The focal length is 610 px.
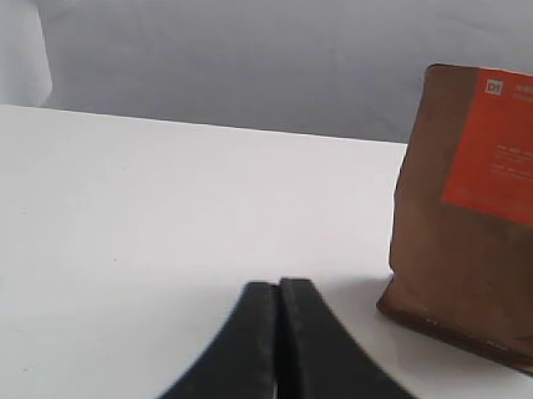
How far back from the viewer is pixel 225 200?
54.7cm

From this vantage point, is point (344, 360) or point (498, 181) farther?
point (498, 181)

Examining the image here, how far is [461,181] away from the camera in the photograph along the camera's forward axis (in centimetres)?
35.6

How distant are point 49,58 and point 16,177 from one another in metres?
0.36

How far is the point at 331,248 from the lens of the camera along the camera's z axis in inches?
19.22

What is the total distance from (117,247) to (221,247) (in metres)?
0.08

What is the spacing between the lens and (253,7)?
80.0 centimetres

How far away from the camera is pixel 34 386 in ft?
1.19

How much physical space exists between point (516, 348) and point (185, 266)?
9.18 inches

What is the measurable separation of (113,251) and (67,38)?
1.611 ft

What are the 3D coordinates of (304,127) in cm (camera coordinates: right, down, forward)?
(5.4, -10.3, 87.1)

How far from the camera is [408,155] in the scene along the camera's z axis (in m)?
0.37

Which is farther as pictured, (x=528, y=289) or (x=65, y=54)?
(x=65, y=54)

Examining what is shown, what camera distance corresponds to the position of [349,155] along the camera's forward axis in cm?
62.9

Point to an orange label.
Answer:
(512,214)

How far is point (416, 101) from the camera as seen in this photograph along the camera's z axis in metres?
0.82

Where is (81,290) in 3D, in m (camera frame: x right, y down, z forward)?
(-0.130, 0.064, 0.437)

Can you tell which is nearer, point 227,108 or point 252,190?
point 252,190
